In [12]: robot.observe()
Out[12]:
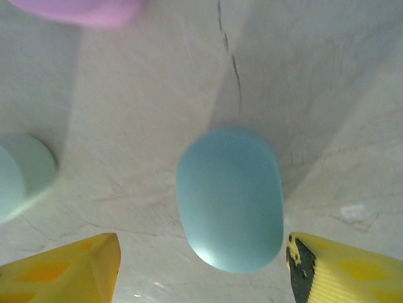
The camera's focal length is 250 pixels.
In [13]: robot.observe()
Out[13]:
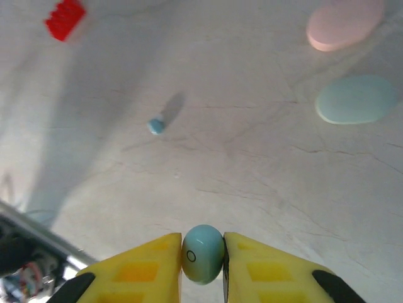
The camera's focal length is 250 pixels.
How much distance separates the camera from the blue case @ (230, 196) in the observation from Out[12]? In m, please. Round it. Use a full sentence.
From the look of it, the blue case @ (230, 196) in the observation from Out[12] is 0.09 meters from the camera.
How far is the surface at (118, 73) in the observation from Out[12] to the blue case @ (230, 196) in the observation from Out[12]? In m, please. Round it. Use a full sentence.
In the real scene, the surface at (118, 73) in the observation from Out[12] and the blue case @ (230, 196) in the observation from Out[12] are separated by 0.08 meters, point to point.
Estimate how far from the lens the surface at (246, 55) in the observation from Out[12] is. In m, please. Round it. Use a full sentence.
The camera is separated from the surface at (246, 55) in the observation from Out[12] by 0.10 meters.
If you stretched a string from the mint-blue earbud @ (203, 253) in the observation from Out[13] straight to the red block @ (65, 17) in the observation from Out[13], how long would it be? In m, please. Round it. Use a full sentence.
Between the mint-blue earbud @ (203, 253) in the observation from Out[13] and the red block @ (65, 17) in the observation from Out[13], the distance is 0.42 meters.
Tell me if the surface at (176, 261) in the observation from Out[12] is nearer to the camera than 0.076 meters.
nope
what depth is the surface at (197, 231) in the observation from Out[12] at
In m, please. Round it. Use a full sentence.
The distance between the lens and the surface at (197, 231) in the observation from Out[12] is 0.10 meters.
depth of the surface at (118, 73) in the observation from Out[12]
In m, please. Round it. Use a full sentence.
Seen from the camera, the surface at (118, 73) in the observation from Out[12] lies at a depth of 0.12 meters.
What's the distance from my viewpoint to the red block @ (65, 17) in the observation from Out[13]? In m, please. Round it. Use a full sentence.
Seen from the camera, the red block @ (65, 17) in the observation from Out[13] lies at a depth of 0.37 meters.
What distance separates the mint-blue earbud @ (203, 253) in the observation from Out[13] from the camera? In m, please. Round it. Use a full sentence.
Relative to the camera, the mint-blue earbud @ (203, 253) in the observation from Out[13] sits at a depth of 0.08 meters.
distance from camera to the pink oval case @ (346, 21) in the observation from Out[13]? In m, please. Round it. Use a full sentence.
The picture puts the pink oval case @ (346, 21) in the observation from Out[13] at a depth of 0.22 meters.
